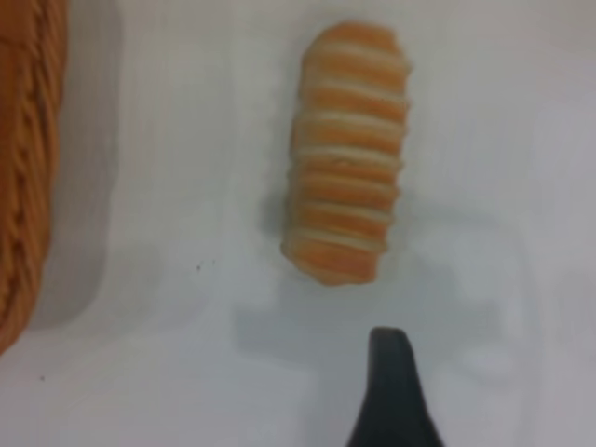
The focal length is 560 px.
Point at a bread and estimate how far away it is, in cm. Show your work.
Pixel: (346, 153)
Edge pixels: (327, 284), (364, 23)
Size in the image = √((364 − 327)² + (284 − 23)²) = 264 px
Physical size ≈ 14.4 cm
Depth = focal length × physical size ÷ size in the image = 560 × 14.4 ÷ 264 = 30.5 cm
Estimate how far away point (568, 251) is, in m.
0.349
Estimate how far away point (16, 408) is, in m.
0.315
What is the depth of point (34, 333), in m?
0.317
